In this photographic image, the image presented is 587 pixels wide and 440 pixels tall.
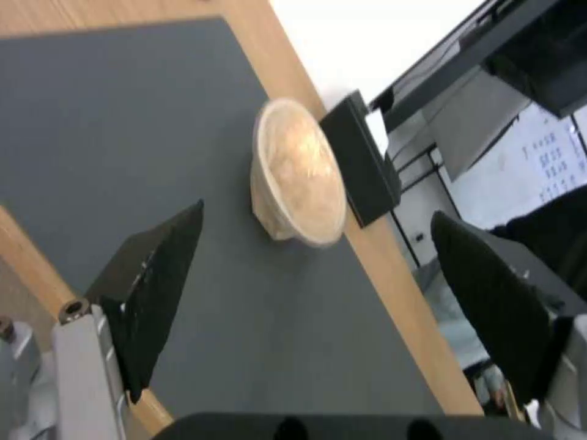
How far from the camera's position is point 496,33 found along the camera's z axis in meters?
0.709

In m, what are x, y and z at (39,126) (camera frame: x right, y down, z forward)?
(-0.185, -0.052, 0.214)

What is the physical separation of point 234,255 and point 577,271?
4.057ft

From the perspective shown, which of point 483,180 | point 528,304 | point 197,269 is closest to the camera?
point 528,304

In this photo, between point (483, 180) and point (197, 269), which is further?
point (483, 180)

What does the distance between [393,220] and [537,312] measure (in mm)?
3009

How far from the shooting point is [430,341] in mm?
760

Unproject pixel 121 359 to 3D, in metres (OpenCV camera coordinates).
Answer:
(-0.044, 0.027, 0.076)

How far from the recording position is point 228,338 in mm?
279

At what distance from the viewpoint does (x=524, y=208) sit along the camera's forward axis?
2443 millimetres

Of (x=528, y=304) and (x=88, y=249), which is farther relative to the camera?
(x=88, y=249)

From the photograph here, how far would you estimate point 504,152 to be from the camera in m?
2.360

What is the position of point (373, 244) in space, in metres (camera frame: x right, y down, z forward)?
(0.186, 0.041, 0.684)

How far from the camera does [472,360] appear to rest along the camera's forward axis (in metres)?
1.201

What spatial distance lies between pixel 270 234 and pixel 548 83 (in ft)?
2.186

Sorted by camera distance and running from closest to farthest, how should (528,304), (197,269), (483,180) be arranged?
1. (528,304)
2. (197,269)
3. (483,180)

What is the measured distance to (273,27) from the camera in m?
0.676

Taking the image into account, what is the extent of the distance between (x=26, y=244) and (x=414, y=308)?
2.470 feet

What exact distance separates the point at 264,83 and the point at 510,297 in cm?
50.4

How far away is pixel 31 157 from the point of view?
0.203m

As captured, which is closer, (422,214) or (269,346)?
(269,346)

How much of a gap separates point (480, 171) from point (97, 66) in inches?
110.62

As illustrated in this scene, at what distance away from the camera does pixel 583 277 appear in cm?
98.8
